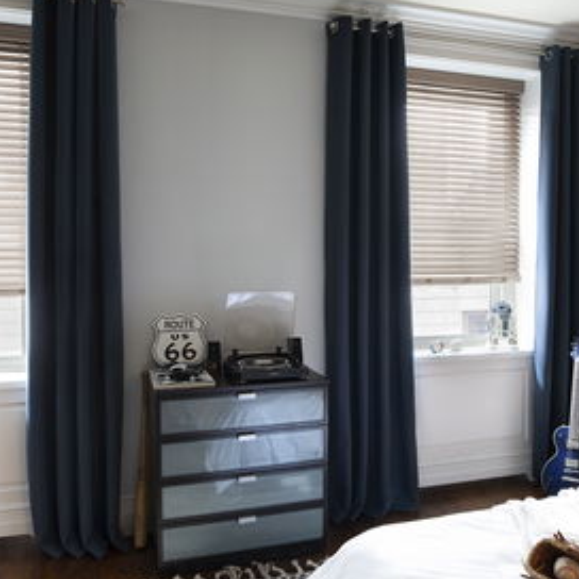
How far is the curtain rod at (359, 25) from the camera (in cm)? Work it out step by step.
Edge pixels: (326, 28), (402, 28)
Physical span ≈ 38.1 cm
Apparent span = 402 − 326 = 76 px
Focal length ≈ 550 px
Distance = focal length × physical span ÷ apparent span = 550 × 38.1 ÷ 76 = 275.7 cm
